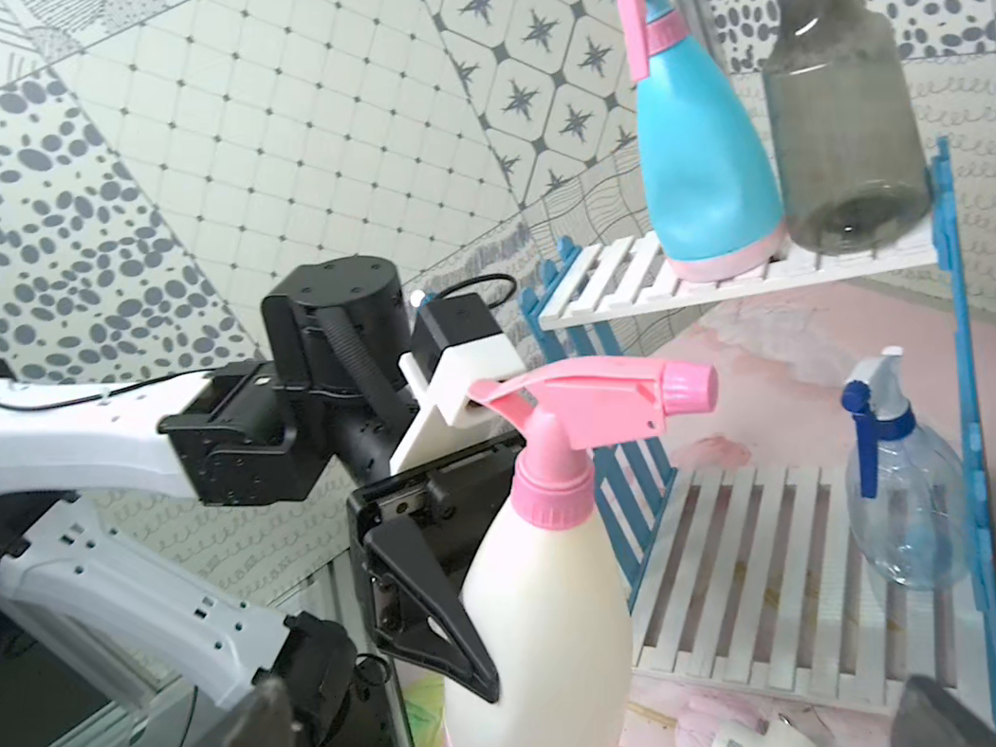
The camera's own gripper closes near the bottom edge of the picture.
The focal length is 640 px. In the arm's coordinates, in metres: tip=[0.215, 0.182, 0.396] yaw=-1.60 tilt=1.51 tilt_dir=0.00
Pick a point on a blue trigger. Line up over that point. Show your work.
Blue trigger: pixel (909, 506)
Going straight down, the gripper lands: below the picture
Gap right in the picture ≈ 0.126 m
Gap up in the picture ≈ 0.277 m
Picture right, in the arm's axes = (cos(yaw), sin(yaw)) = (cos(-1.60), sin(-1.60)) = (-0.029, -1.000)
Picture up, in the arm's axes = (-sin(yaw), cos(yaw)) = (1.000, -0.029)
Move = gap right × picture right + gap up × picture up = 0.126 × (-0.029, -1.000) + 0.277 × (1.000, -0.029) = (0.273, -0.134) m
Goal = tip + move = (0.215, 0.182) + (0.273, -0.134) = (0.488, 0.048) m
Distance to move = √(0.273² + (-0.134)²) = 0.304 m
Already lined up (within 0.02 m)? 0.304 ≥ 0.02, so no
